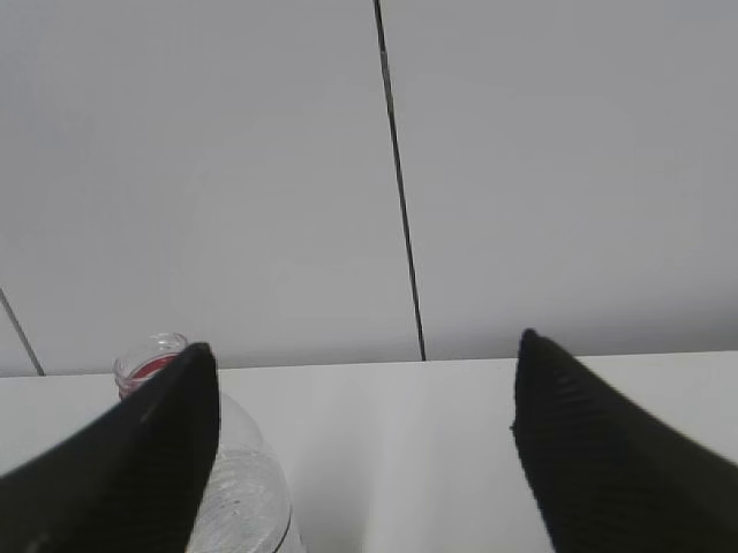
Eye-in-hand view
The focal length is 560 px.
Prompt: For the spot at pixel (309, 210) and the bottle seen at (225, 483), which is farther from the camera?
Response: spot at pixel (309, 210)

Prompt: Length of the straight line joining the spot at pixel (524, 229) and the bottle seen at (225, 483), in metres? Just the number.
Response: 0.342

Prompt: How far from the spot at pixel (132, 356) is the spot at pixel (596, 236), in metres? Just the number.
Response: 0.389

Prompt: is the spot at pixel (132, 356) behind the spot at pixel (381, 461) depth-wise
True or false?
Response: false

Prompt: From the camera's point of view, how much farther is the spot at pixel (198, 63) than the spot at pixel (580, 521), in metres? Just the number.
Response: 0.354

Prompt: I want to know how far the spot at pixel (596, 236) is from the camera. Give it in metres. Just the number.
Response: 0.479

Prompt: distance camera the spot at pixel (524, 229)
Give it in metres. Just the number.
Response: 0.483

